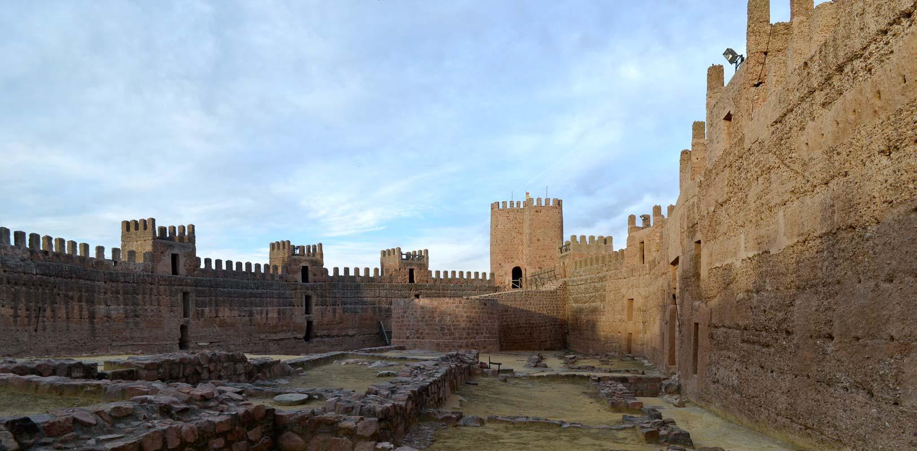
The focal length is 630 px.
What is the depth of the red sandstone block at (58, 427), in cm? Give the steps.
Opposite edges: (43, 431), (72, 421)
Actual span ≈ 24.8 cm
Span in the image = √((72 − 43)² + (431 − 421)²) = 31 px
Distance = focal length × actual span ÷ span in the image = 630 × 24.8 ÷ 31 = 504.0 cm
